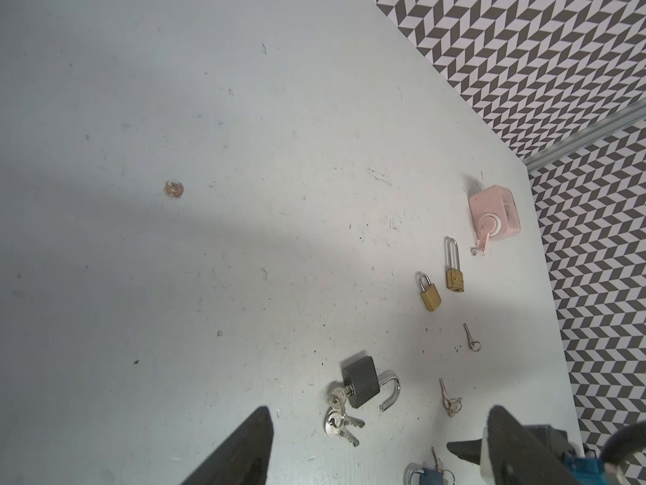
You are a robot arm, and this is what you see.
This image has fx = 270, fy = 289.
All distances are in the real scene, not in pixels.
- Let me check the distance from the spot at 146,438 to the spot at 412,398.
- 0.215 m.
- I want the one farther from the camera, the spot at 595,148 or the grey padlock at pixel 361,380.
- The spot at 595,148.
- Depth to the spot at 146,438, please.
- 0.160 m.
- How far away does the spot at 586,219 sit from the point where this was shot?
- 0.591 m.
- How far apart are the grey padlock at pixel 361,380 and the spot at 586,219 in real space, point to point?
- 0.763 m.
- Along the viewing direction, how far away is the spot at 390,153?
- 0.355 m.
